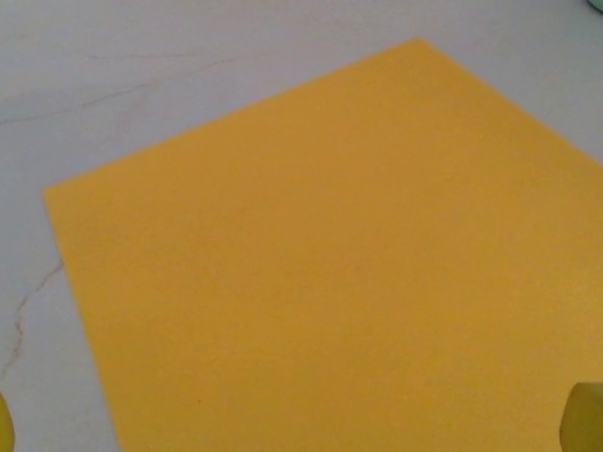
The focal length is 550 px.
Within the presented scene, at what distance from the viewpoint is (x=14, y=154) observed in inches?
9.78

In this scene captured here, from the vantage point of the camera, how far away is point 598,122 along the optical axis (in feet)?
0.76

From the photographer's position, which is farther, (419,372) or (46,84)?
(46,84)

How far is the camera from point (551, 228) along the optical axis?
19.7 cm

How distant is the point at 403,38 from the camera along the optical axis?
282 millimetres

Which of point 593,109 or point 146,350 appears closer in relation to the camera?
point 146,350

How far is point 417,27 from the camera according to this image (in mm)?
288

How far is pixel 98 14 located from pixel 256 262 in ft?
0.73

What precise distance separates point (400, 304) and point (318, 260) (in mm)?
33

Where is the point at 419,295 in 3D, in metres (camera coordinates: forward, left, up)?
(0.184, -0.038, -0.023)

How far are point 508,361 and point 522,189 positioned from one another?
7.3 cm

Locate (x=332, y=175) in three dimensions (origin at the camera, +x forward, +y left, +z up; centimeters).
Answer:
(22.3, -1.2, 2.0)

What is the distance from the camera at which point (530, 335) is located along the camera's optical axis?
0.563ft

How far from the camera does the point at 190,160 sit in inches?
9.30

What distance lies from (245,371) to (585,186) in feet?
0.47

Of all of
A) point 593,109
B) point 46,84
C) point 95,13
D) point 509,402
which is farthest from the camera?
point 95,13

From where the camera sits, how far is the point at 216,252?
0.20m

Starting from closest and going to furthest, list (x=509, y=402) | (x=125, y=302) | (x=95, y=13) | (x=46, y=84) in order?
(x=509, y=402), (x=125, y=302), (x=46, y=84), (x=95, y=13)

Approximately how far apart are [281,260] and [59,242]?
89mm

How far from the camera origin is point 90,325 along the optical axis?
186 millimetres

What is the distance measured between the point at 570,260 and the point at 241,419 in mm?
119

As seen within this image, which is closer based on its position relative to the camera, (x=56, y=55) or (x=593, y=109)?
(x=593, y=109)

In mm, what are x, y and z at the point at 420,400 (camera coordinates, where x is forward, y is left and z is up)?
(161, -34, -50)
